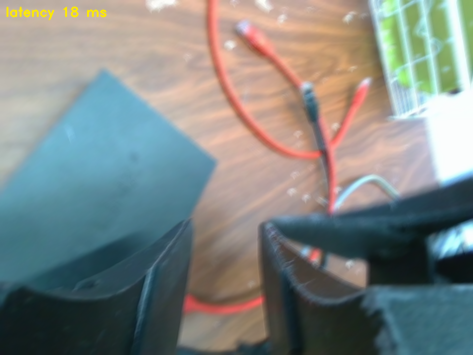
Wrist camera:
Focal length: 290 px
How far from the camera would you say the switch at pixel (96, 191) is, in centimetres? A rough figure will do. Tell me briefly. The switch at pixel (96, 191) appears at a camera distance of 16 centimeters.
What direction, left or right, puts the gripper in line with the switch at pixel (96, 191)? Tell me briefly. The lateral correction needed for the switch at pixel (96, 191) is to the left.
